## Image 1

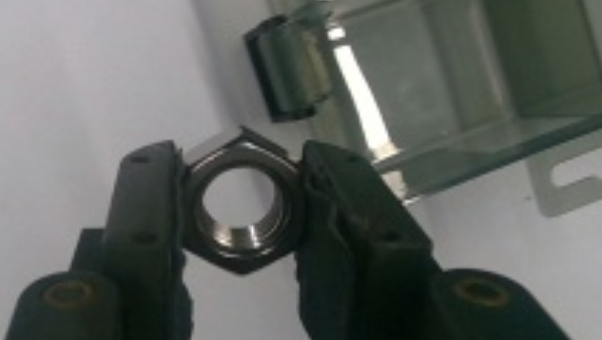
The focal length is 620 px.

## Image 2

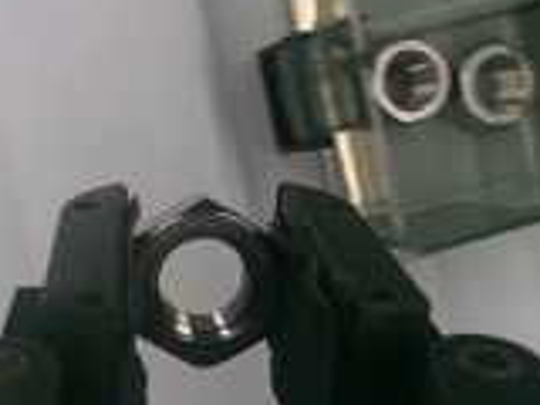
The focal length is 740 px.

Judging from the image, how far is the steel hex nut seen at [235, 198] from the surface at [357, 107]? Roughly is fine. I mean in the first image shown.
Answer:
2 inches
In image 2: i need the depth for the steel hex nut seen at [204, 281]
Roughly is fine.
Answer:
7 inches
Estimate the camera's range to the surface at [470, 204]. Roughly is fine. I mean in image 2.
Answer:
8 inches
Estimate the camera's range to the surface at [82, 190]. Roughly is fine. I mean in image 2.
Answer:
7 inches
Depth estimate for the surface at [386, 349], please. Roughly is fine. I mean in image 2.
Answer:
3 inches
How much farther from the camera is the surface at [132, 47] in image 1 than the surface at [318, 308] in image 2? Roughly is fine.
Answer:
3 inches
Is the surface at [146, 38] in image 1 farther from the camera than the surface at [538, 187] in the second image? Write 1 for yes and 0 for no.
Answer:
0
